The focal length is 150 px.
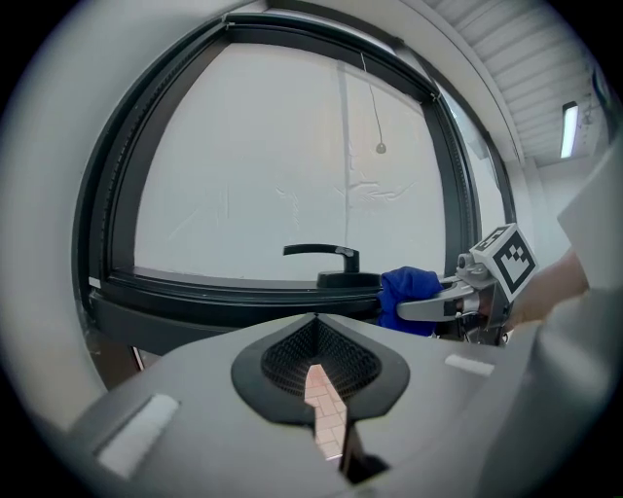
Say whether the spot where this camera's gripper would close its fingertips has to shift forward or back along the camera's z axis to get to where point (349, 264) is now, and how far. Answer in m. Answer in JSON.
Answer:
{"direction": "forward", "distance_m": 0.121}

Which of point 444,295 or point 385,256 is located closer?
point 444,295

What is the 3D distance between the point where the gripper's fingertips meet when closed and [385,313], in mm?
121

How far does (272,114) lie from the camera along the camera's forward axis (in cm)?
24.3

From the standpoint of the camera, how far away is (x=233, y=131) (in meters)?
0.222

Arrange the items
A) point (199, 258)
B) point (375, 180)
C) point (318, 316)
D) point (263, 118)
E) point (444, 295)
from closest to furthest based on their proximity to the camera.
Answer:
point (318, 316) < point (444, 295) < point (199, 258) < point (263, 118) < point (375, 180)

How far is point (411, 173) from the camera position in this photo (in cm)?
35.1

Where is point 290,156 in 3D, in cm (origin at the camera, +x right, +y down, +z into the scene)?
(-4.6, -17.2, 25.4)

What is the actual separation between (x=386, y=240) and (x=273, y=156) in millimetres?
297

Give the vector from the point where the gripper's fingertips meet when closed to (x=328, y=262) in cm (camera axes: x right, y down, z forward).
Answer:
(1.8, -2.3, 16.3)

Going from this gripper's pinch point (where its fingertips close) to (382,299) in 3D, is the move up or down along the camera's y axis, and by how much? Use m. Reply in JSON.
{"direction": "down", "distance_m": 0.022}

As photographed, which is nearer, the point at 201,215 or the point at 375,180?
the point at 201,215

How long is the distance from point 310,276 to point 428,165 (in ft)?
1.723

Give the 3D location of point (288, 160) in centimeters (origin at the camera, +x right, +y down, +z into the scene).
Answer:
(-4.9, -16.1, 25.3)

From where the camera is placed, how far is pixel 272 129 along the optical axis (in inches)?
9.60

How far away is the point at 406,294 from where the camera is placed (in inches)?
6.49

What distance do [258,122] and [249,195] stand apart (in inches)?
6.47

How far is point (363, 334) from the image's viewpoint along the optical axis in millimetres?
75

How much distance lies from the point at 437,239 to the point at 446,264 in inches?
3.68

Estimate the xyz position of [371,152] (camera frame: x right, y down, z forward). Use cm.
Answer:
(13.9, -22.9, 31.0)

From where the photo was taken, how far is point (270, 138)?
0.797 ft

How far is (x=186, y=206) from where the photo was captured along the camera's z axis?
20.0 cm

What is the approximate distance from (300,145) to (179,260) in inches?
12.10

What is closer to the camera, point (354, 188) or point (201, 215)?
point (201, 215)

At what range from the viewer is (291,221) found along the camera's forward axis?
0.254 m

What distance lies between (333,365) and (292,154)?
1.032 ft

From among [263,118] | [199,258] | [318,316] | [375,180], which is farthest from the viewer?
[375,180]
